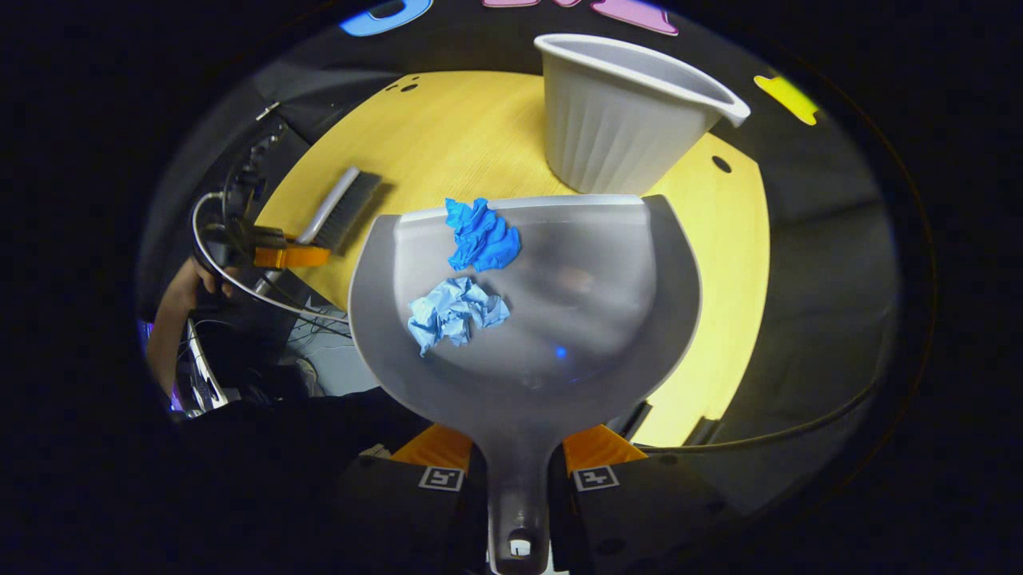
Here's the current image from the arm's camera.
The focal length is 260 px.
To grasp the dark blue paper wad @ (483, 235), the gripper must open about 41 mm.
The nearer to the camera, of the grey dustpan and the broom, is the grey dustpan.
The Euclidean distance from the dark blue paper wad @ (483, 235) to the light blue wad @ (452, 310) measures 54 mm.
